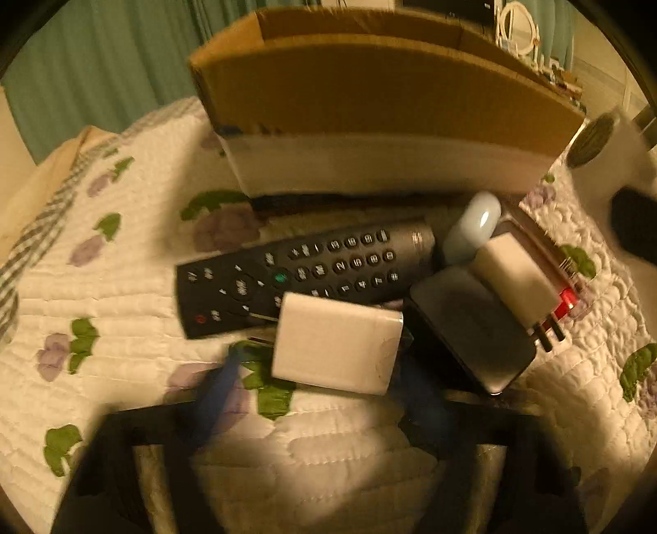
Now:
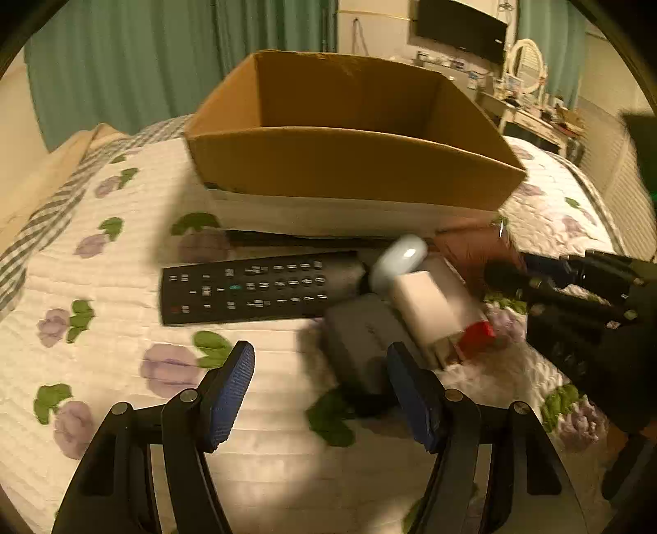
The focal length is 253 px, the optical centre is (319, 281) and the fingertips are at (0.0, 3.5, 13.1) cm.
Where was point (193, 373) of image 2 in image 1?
[241, 398]
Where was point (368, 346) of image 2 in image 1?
[470, 331]
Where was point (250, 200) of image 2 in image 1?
[283, 146]
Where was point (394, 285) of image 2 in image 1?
[482, 254]
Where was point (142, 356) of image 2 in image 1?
[166, 382]
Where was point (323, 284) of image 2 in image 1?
[392, 261]
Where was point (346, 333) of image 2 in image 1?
[440, 319]
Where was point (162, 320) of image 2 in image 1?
[185, 332]
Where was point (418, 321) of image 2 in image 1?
[516, 295]
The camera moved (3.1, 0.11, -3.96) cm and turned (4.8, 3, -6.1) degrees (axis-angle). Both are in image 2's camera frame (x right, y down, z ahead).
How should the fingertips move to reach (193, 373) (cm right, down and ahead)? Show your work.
In image 1: (241, 398)
Lens distortion: significant, but it mostly cancels in the depth
Without the rotation = (241, 398) rotated by (-4.8, -3, 6.1) degrees = (208, 417)
Parallax in y = 417 − 373 = 44 px
Pixels from centre = 417 − 281 = 136 px
Depth = (focal length × move down − pixels from centre × move ahead) / parallax = (253 × 0.11 − 136 × (-3.96)) / 44 = (27.83 − (-538.56)) / 44 = 566.39 / 44 = 12.9 cm
Right of the camera ≈ -7.4 cm
Down from the camera ≈ 5.4 cm
Offset = (right, down, depth) − fingertips = (-7.4, 5.4, 12.9) − (0.0, 3.5, 13.1) = (-7.4, 1.9, -0.2) cm
Is that point where the fingertips would close? no
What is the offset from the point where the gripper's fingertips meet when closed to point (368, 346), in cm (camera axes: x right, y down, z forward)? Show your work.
In image 1: (470, 331)
Lens distortion: too large to triangulate
Depth ≈ 13.3 cm
Right of the camera = (x − centre x) × depth / focal length = (368 − 319) × 13.3 / 253 = 2.6 cm
Down from the camera = (y − centre y) × depth / focal length = (346 − 281) × 13.3 / 253 = 3.4 cm
Offset = (right, down, depth) − fingertips = (2.6, 3.4, 13.3) − (0.0, 3.5, 13.1) = (2.6, -0.1, 0.2) cm
Is that point where the fingertips would close? maybe
